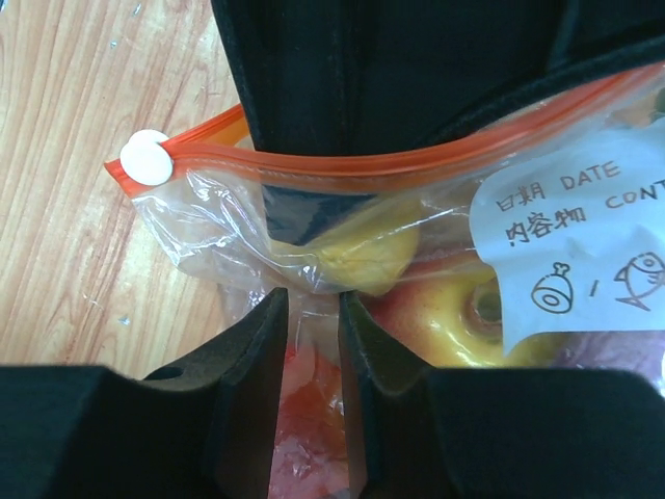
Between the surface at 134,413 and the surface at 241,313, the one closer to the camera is the surface at 134,413.
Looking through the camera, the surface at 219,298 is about 182 mm away.
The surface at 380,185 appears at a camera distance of 103 mm.
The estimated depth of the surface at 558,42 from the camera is 65 mm.
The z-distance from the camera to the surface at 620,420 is 31 mm.
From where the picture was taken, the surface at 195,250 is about 169 mm away.
